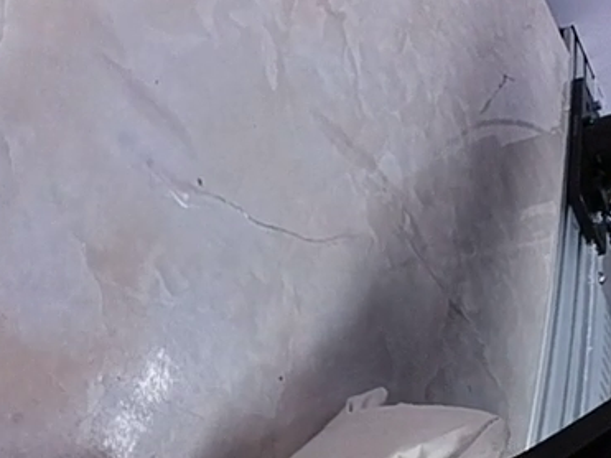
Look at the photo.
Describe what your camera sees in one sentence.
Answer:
A pale, marble-patterned surface with dark veins and a shadow fills most of the view, with a whitish cloth-like object at the bottom and a metal rail with black parts along the right edge.
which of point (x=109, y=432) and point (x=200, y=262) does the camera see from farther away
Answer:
point (x=200, y=262)
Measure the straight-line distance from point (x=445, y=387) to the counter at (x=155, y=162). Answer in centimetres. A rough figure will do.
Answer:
14
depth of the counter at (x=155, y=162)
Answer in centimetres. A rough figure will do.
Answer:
13
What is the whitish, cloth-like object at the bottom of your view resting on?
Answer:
The marble-patterned surface
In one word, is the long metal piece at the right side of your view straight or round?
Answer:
Straight
